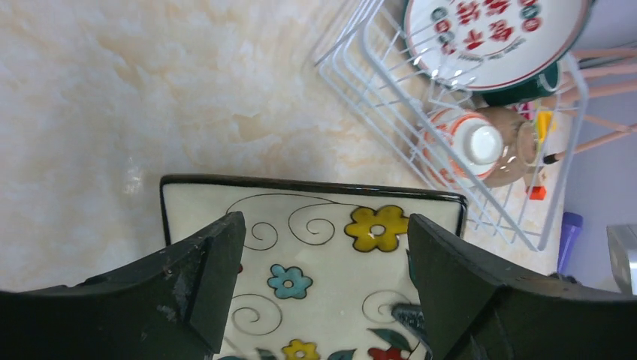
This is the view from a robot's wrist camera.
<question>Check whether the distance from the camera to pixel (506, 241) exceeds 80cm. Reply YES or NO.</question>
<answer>NO</answer>
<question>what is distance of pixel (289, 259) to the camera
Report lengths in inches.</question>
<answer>9.3in</answer>
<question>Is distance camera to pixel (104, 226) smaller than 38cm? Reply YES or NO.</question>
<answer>YES</answer>
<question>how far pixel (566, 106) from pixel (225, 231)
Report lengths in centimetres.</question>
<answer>74.0cm</answer>
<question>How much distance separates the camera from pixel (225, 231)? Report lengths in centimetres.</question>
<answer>12.0cm</answer>
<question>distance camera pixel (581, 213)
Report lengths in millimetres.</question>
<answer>773mm</answer>
